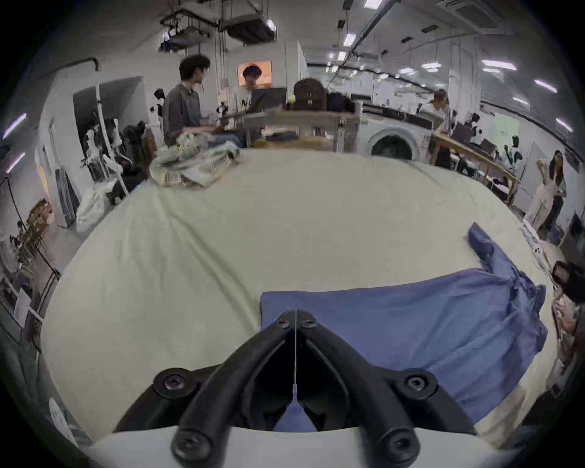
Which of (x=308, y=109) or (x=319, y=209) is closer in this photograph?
(x=319, y=209)

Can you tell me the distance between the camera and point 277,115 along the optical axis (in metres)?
0.984

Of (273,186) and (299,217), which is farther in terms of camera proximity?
(273,186)

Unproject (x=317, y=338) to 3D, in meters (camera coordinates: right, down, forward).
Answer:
(0.013, 0.052, 0.077)

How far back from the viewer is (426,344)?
148 millimetres

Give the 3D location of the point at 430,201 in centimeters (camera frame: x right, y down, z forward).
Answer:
(41.0, -9.8, 40.5)

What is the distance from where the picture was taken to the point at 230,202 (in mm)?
384

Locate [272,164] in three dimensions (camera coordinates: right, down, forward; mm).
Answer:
(-72, -252, 585)

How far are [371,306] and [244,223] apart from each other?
0.259m

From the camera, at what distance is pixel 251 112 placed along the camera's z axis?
1015 mm

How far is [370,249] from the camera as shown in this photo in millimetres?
275

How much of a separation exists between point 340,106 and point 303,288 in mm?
1304

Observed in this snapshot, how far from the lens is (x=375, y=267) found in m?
0.247

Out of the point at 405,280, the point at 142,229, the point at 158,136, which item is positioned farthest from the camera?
the point at 158,136

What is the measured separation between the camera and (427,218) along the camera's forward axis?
1.122ft

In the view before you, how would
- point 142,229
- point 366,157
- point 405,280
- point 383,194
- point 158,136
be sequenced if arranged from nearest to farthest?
point 405,280 < point 142,229 < point 383,194 < point 366,157 < point 158,136

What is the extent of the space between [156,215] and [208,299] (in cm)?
30.2

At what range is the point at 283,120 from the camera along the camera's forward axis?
1.067 metres

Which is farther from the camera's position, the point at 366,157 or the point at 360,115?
the point at 360,115

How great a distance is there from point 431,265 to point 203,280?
1.243ft

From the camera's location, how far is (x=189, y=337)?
0.165 metres

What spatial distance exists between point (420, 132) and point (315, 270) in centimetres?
133.2

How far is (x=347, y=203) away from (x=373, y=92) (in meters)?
7.695
